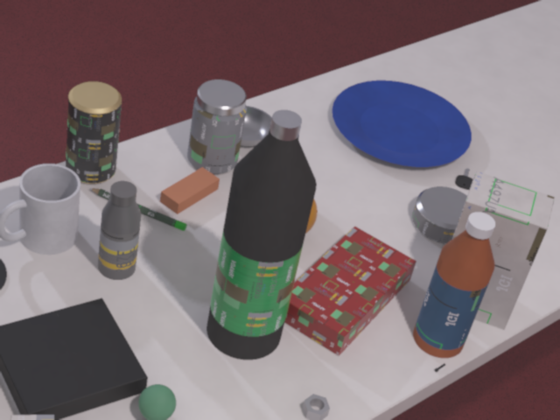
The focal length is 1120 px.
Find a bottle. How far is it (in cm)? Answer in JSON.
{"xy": [119, 233], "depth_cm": 128.3}
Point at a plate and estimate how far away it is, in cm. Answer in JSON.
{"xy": [402, 123], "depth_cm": 166.4}
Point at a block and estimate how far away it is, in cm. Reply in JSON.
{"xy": [189, 190], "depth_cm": 145.0}
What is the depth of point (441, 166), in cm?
160.7
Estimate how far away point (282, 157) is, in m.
1.109
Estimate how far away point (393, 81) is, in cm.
172.4
